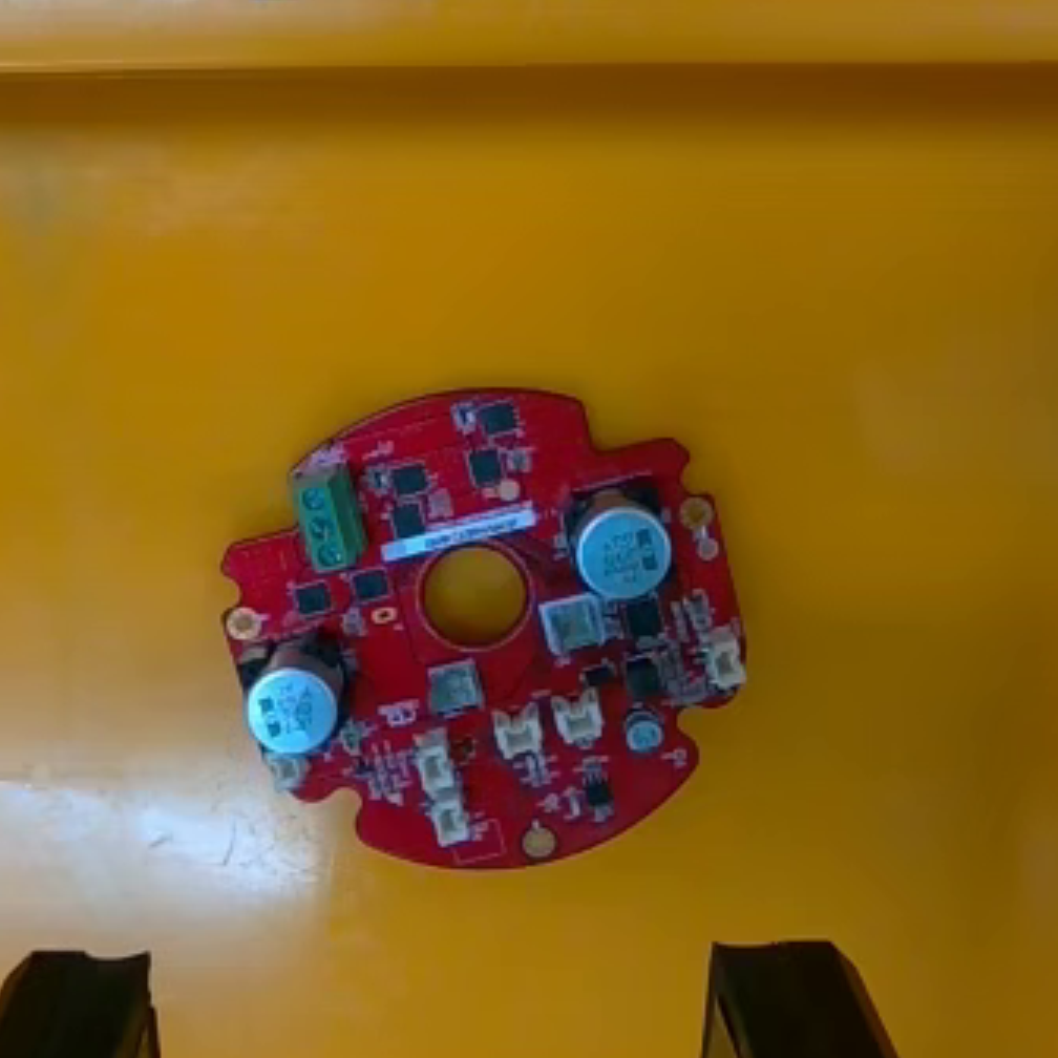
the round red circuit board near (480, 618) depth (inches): 9.0
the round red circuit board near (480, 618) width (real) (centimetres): 8.8
